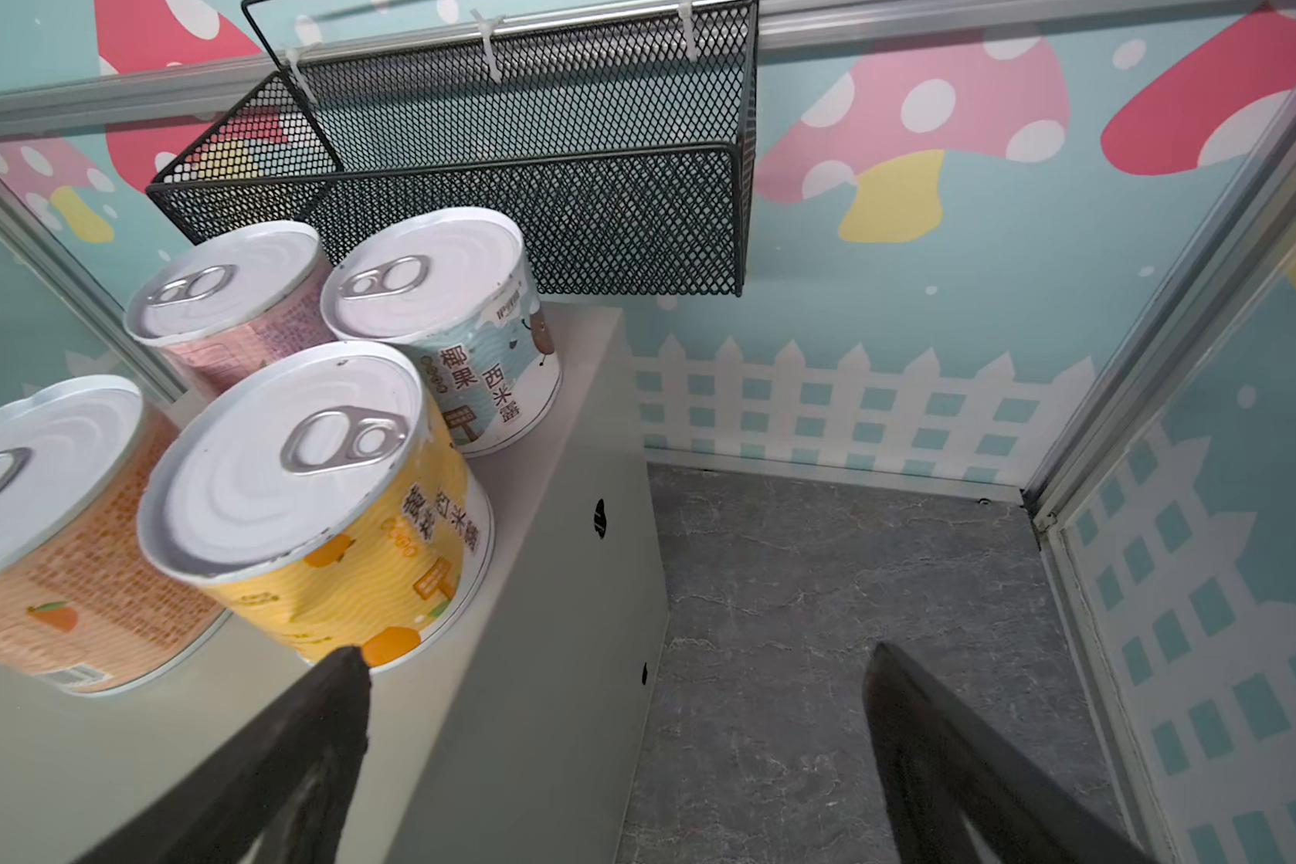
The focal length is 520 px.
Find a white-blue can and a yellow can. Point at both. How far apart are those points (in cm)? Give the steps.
White-blue can: pixel (429, 289), depth: about 18.4 cm
Yellow can: pixel (316, 505), depth: about 12.8 cm
Offset across the image: about 6.0 cm
Depth offset = 18.4 - 12.8 = 5.6 cm
Total distance = sqrt(offset across the image^2 + depth offset^2) = sqrt(6.0^2 + 5.6^2) = 8.2 cm
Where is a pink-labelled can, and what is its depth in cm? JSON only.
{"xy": [223, 312], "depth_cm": 19.5}
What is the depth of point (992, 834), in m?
0.064
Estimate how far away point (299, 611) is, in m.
0.131
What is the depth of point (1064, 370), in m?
0.458
